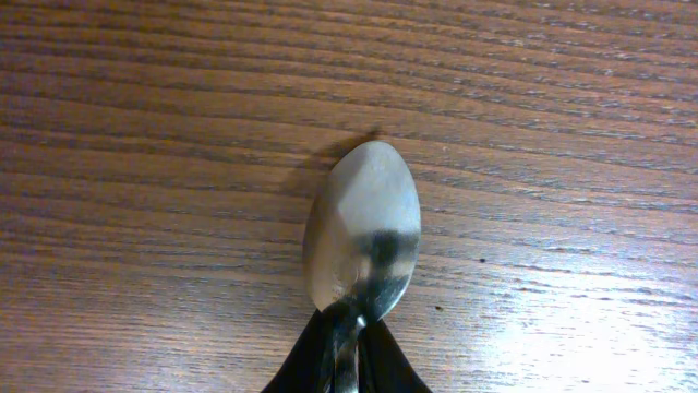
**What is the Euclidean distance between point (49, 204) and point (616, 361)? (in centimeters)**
The distance is about 16.0cm.

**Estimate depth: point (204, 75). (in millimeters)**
81mm.

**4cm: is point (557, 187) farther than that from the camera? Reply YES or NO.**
YES.

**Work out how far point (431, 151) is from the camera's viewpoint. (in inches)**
Around 3.4in.

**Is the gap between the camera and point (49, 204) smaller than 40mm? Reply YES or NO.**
NO.

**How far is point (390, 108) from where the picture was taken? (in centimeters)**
Roughly 8.3cm.

